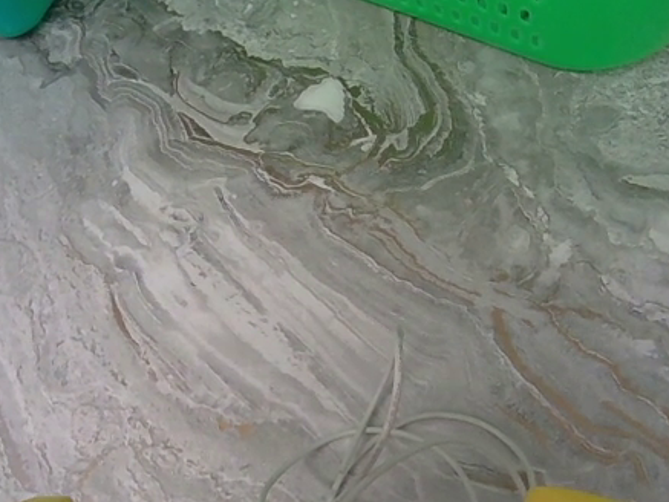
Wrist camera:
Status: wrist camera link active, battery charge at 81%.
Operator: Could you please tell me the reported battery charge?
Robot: 81%
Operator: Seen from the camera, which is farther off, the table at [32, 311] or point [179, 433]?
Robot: table at [32, 311]
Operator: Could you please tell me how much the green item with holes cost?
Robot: The photo can't show its price.
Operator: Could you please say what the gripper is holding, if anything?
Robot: The gripper doesn't appear to be holding anything.
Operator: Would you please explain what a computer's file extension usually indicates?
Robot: It usually indicates the file's type, such as .txt for a plain text file.
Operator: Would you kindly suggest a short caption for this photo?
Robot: Pale cable on a marbled surface
